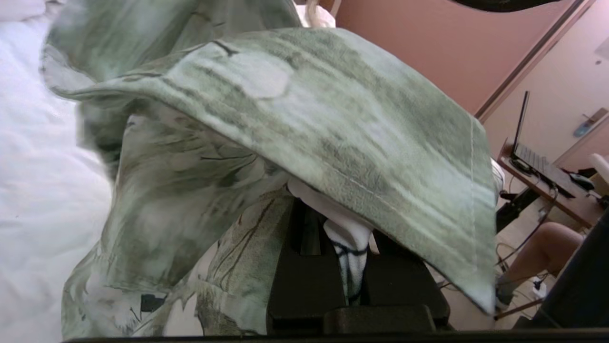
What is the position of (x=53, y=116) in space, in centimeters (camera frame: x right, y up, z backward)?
(-43.9, 10.5, -53.5)

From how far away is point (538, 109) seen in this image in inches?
110.01

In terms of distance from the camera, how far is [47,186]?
0.40 m

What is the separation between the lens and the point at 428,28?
91.65 inches

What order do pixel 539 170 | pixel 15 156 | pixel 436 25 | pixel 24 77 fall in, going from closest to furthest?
pixel 15 156 → pixel 24 77 → pixel 539 170 → pixel 436 25

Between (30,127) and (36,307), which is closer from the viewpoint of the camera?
(36,307)

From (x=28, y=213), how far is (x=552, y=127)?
144.77 inches

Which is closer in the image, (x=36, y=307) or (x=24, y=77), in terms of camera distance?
(x=36, y=307)

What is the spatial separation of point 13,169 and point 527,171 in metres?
1.24

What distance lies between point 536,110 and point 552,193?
242.6 centimetres

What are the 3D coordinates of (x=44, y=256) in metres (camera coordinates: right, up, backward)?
(-0.290, -0.090, -0.342)

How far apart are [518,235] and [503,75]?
1235 millimetres

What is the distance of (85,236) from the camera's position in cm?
37.6

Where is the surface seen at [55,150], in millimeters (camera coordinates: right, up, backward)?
(-383, 39, -472)

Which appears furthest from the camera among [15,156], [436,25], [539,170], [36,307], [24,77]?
[436,25]

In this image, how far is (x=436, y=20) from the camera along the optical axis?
7.518ft

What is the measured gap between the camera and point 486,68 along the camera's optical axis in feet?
7.83

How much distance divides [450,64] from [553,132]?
53.64 inches

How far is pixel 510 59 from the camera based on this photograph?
233.4 centimetres

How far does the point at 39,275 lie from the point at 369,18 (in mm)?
2610

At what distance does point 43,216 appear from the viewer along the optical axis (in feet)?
1.21

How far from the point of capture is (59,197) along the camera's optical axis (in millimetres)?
393

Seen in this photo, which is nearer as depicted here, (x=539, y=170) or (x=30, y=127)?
(x=30, y=127)
